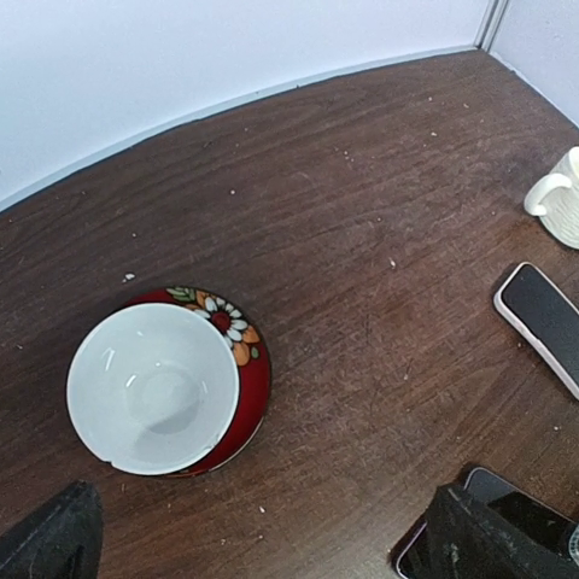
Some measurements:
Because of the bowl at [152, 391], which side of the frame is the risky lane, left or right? Left
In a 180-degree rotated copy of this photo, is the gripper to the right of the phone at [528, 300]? Yes
